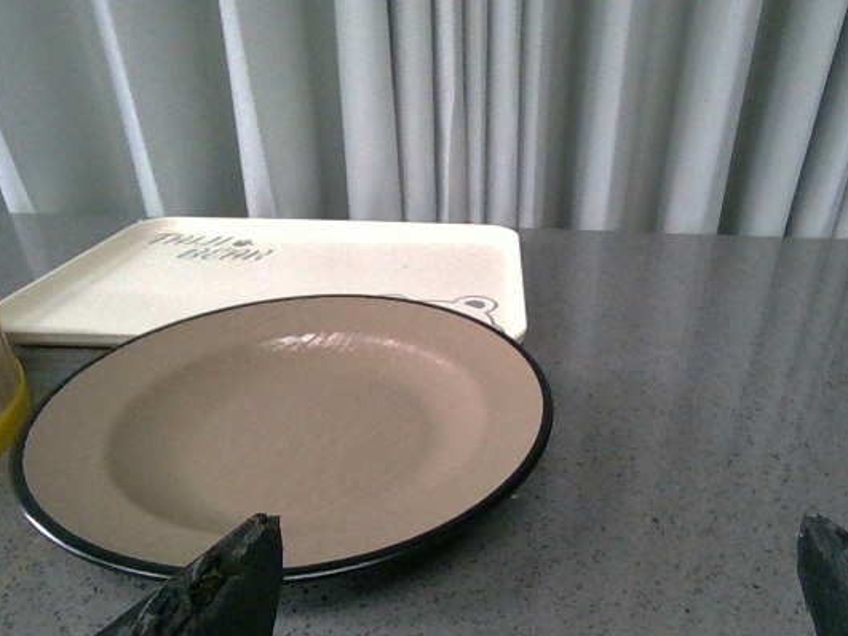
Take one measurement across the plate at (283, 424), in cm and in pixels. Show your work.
Physical span ≈ 21.1 cm
Edge pixels: (11, 459), (552, 419)
Span in the image = √((552 − 11)² + (459 − 419)²) = 542 px
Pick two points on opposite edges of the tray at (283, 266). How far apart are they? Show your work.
Physical span ≈ 39.1 cm
Edge pixels: (29, 283), (522, 277)
Span in the image = √((522 − 29)² + (283 − 277)²) = 493 px
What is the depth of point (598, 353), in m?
0.439
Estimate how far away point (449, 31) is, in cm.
58.5
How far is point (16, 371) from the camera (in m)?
0.352
